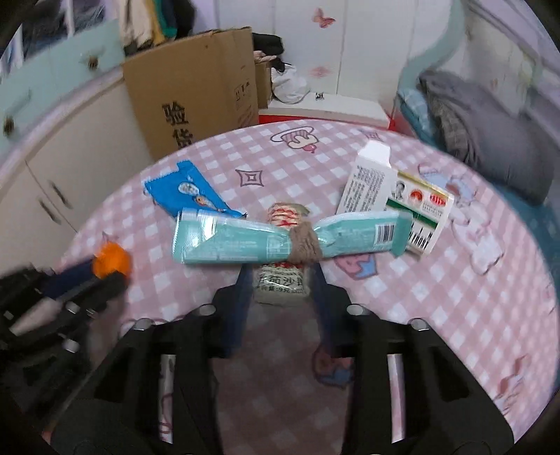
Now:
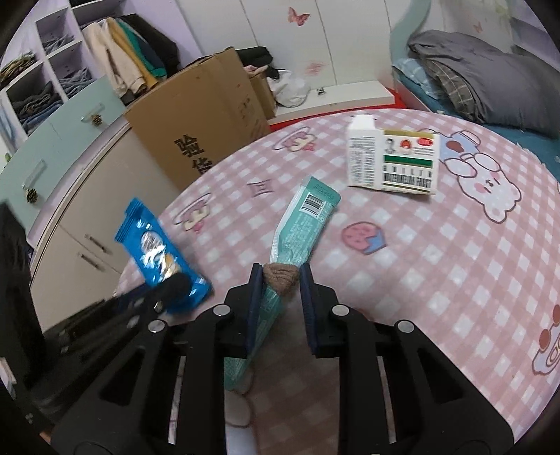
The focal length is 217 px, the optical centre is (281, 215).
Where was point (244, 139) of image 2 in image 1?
[231, 121]
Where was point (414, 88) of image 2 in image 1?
[412, 120]
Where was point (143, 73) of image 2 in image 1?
[154, 27]
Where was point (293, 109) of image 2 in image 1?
[287, 105]
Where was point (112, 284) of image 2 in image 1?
[65, 243]
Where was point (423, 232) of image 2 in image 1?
[414, 268]
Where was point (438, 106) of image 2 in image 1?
[430, 143]
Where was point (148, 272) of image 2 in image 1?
moved
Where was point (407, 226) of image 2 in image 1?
[401, 258]
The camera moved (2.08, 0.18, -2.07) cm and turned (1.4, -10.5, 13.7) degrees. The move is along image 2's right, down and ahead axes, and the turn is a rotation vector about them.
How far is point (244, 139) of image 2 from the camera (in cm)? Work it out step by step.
Match in image 1: (231, 121)
Lens distortion: too large to triangulate
Depth by eye ≈ 73.2 cm
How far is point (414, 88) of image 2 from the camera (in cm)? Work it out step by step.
Match in image 1: (412, 120)
Lens distortion: too large to triangulate
Depth by eye ≈ 80.4 cm
